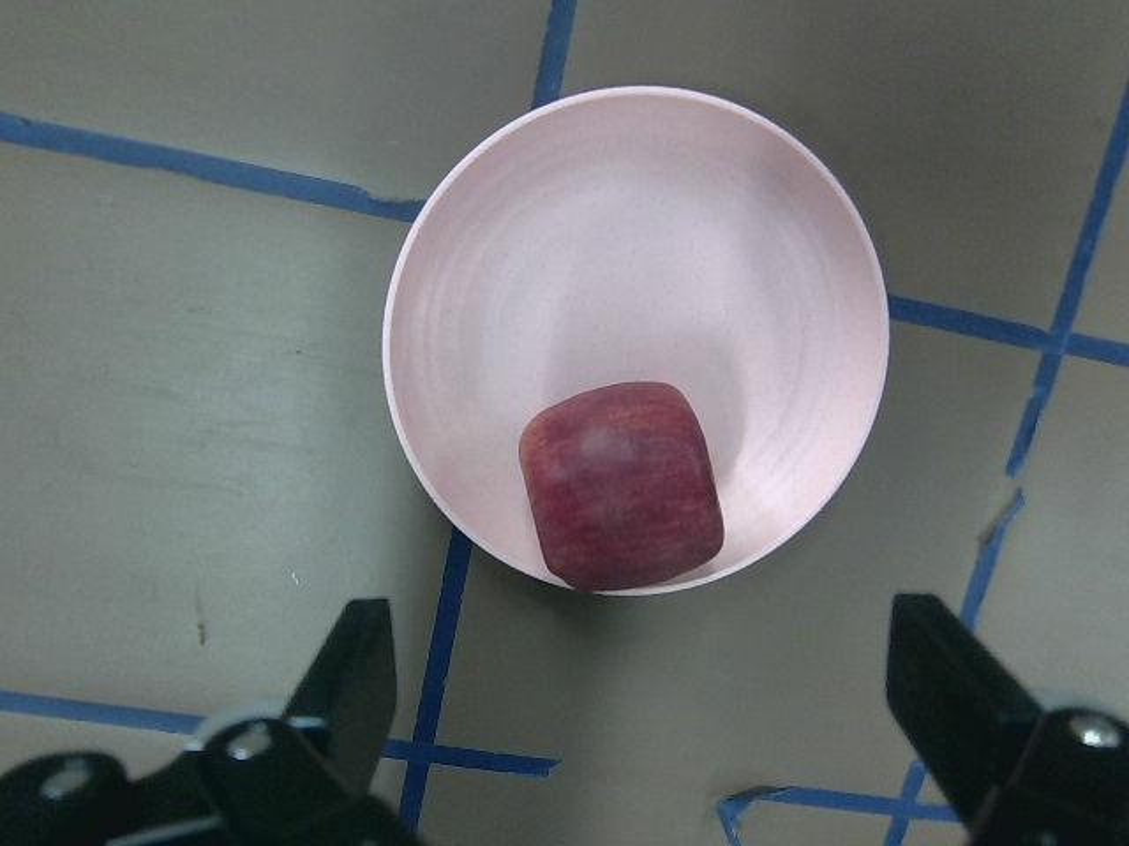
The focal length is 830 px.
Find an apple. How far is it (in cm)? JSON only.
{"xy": [618, 471], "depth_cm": 28.3}
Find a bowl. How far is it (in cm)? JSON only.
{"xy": [641, 230], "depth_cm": 33.1}
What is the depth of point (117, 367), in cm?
33.0
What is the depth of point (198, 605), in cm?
35.5
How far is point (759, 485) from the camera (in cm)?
35.7
